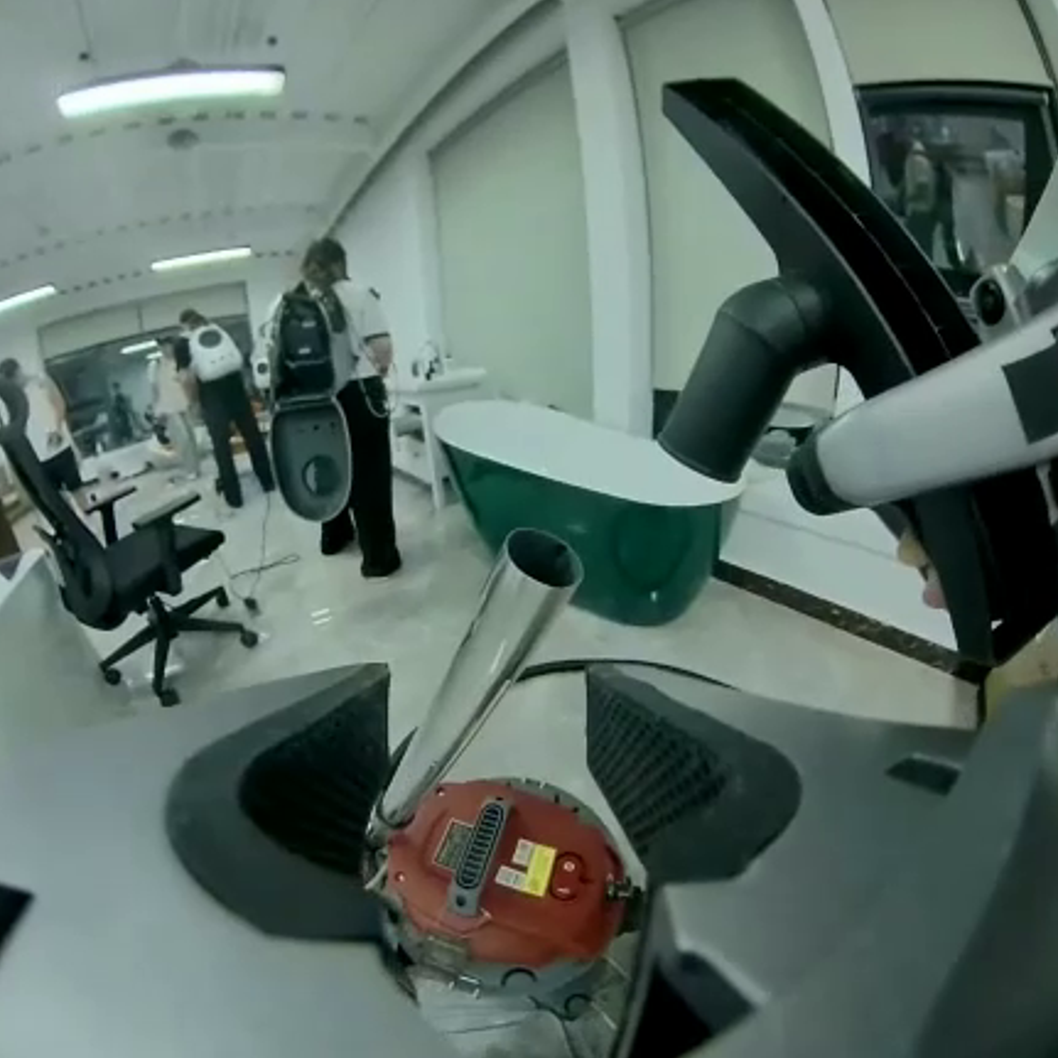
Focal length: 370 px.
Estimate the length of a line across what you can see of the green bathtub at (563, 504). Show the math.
Physical size: about 101.2 cm
Opposite edges: (447, 463), (715, 559)
Apparent size = sqrt((715 - 447)^2 + (559 - 463)^2) = 285 px
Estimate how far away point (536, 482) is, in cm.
117.1
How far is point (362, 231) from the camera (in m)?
3.178
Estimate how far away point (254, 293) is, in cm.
409.3
